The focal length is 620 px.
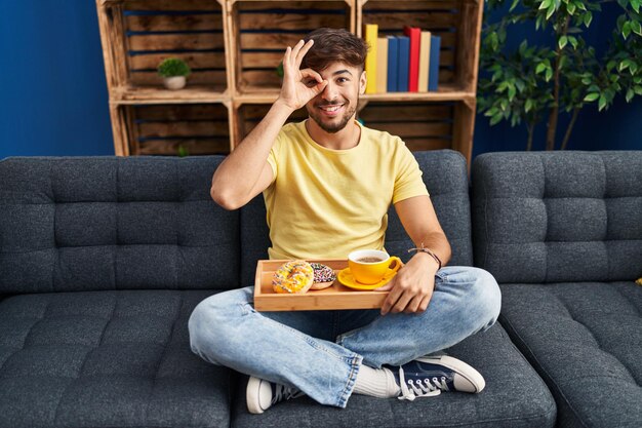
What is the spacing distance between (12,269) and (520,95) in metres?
2.30

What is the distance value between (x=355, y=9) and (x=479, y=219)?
53.1 inches

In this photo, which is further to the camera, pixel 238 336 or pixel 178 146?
pixel 178 146

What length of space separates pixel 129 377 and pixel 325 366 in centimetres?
45

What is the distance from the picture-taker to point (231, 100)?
2.89m

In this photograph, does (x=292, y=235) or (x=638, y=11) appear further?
(x=638, y=11)

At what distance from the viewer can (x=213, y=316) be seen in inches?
53.7

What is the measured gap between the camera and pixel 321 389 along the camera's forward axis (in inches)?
52.4

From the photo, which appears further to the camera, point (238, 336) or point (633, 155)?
point (633, 155)

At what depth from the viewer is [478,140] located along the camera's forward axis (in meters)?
3.40

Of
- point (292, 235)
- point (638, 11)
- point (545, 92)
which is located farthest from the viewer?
point (545, 92)

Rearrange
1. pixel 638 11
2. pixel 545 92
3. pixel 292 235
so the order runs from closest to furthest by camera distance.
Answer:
pixel 292 235, pixel 638 11, pixel 545 92

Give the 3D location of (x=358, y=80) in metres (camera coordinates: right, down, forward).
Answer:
(0.10, -0.36, 1.68)

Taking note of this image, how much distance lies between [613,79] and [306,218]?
5.59 feet

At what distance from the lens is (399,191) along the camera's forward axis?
1692 mm

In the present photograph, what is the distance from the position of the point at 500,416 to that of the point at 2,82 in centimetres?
268

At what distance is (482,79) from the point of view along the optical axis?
117 inches

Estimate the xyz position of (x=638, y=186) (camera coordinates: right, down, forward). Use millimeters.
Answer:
(959, -84, 1872)

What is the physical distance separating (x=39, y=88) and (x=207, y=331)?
2.32 m

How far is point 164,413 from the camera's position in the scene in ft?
4.25

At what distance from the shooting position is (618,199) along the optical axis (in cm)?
188

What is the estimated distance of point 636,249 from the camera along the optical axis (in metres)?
1.87

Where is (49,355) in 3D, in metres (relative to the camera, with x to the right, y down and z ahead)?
(-0.64, 0.34, 1.47)
